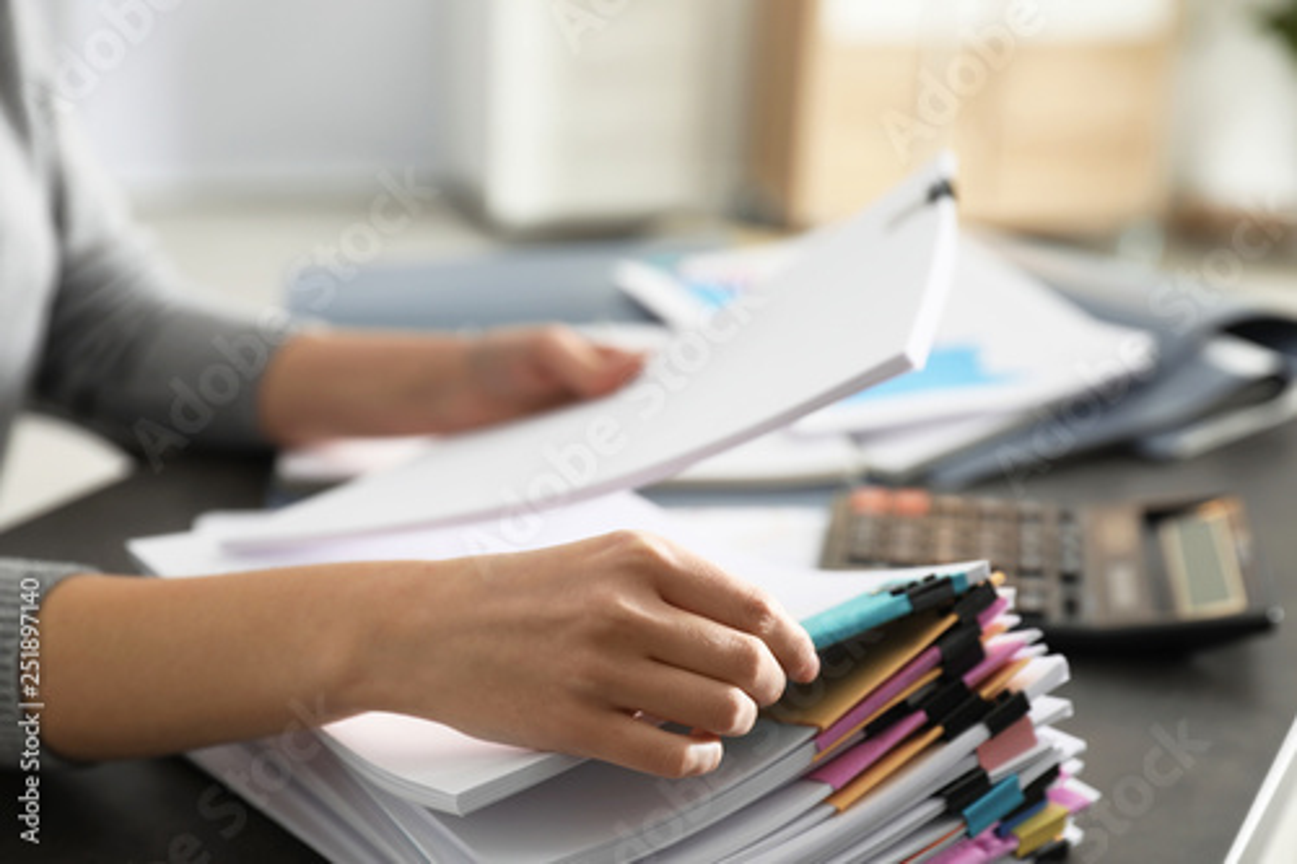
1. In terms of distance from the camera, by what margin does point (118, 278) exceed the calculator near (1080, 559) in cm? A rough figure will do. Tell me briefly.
Just about 20 cm.
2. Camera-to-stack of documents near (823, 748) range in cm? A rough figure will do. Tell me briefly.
The stack of documents near (823, 748) sits about 70 cm away.
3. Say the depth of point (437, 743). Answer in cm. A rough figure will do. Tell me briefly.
Approximately 69 cm.
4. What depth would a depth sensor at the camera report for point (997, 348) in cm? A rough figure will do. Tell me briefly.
The depth is 116 cm.
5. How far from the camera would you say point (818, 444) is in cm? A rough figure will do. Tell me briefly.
I'd say 107 cm.
